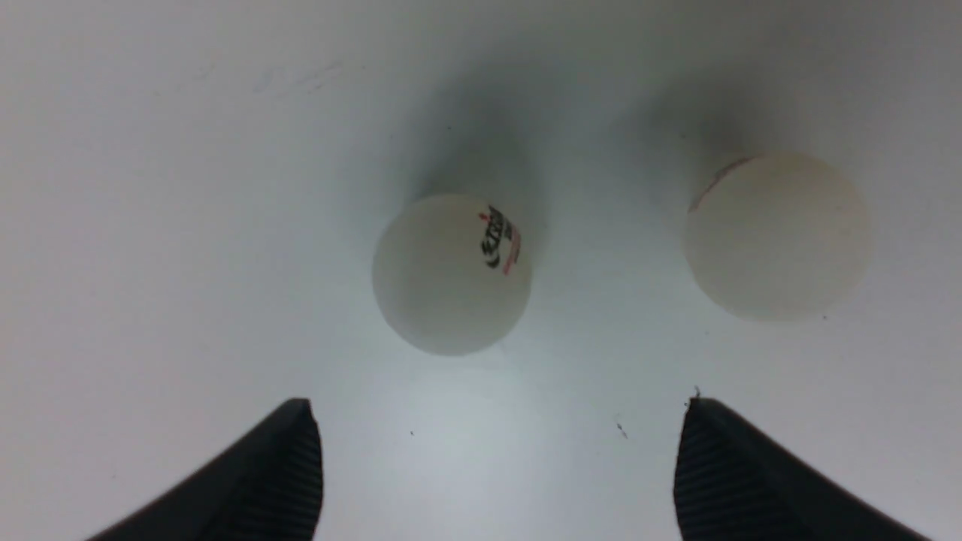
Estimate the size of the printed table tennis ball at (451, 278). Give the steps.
Real size ≈ 3.9 cm
Edges: (428, 197), (472, 351)
Size in the image = sqrt((472 - 428)^2 + (351 - 197)^2) = 160 px
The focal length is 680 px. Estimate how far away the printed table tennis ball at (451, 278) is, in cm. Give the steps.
Depth = focal length * real size / size in the image = 680 * 3.9 / 160 = 16.6 cm
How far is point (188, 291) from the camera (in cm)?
20.2
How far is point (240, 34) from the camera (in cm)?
18.8
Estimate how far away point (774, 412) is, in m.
0.188
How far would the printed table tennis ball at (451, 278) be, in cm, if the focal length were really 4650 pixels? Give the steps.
Depth = focal length * real size / size in the image = 4650 * 3.9 / 160 = 113.3 cm
